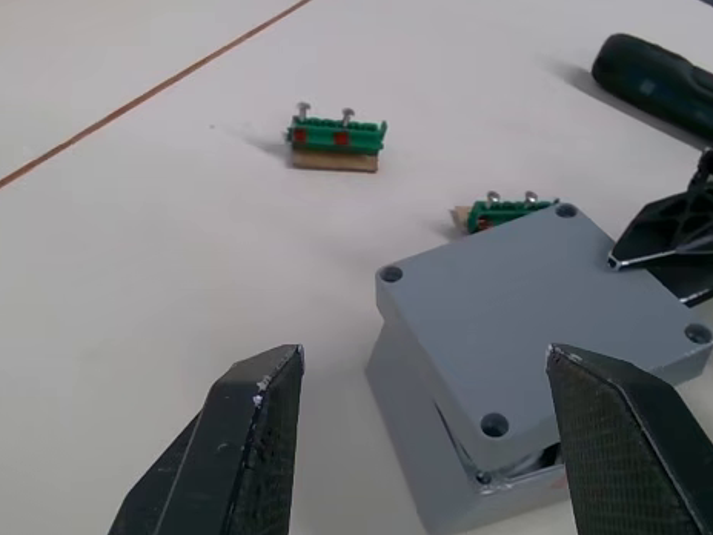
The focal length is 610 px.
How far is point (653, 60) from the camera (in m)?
0.39
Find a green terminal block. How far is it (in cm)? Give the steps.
Position in the image: (344, 143)
Edges: (286, 133), (384, 146)
Apparent size = √((384 - 286)² + (146 - 133)²) = 99 px
Actual size ≈ 4.7 cm
Depth = focal length × actual size / apparent size = 610 × 4.7 / 99 = 29.0 cm
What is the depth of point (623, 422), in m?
0.07
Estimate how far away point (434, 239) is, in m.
0.29
